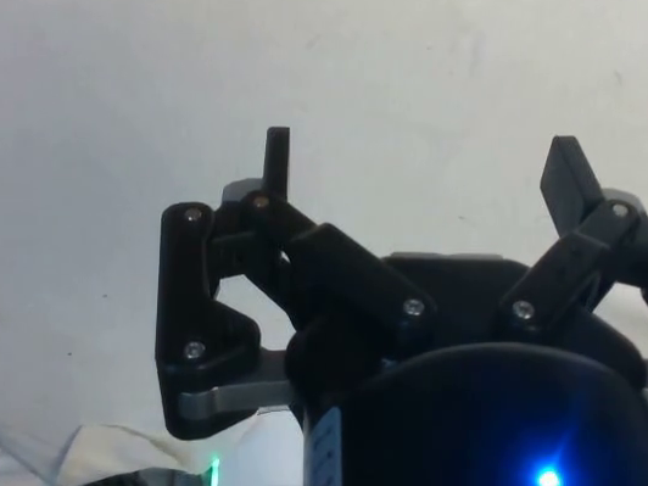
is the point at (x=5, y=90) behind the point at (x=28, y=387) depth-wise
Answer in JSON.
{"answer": false}
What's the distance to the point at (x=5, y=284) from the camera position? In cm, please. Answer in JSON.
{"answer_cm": 65.4}
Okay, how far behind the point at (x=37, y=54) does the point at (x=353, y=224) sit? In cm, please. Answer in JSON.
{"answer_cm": 10.8}
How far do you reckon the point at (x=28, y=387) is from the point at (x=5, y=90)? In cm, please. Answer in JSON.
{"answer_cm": 33.1}
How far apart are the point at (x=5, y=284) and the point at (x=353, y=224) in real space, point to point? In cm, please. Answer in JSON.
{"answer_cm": 30.9}
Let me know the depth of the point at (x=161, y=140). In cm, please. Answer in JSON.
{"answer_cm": 57.2}
